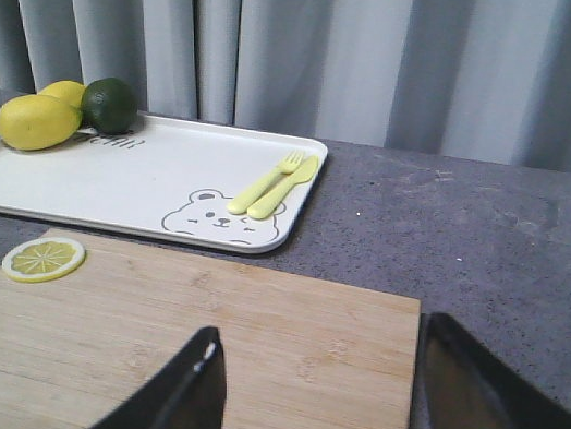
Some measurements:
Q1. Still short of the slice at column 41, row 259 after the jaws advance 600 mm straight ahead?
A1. no

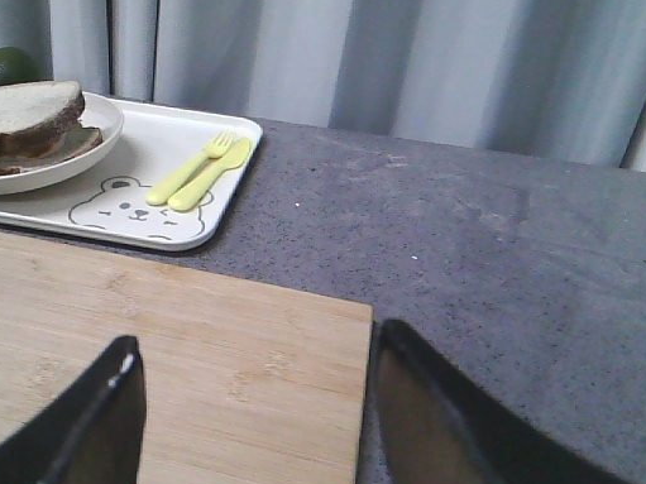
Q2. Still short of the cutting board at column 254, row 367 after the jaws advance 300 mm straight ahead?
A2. no

